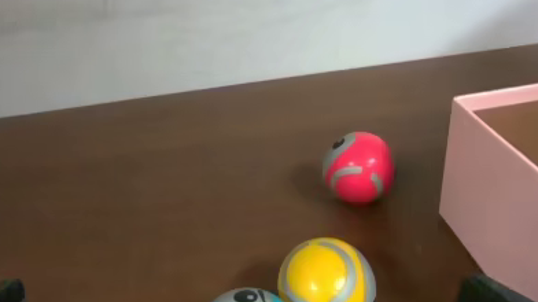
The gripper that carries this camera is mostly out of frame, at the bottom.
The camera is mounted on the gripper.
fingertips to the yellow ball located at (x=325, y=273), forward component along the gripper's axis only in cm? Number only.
12.1
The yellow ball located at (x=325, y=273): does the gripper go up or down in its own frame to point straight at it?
down
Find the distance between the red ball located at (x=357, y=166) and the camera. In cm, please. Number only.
34.8
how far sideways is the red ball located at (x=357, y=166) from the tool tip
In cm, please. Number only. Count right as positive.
8.6
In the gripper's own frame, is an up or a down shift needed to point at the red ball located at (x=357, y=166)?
down
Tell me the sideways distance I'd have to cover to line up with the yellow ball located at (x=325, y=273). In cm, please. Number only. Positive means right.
4.4
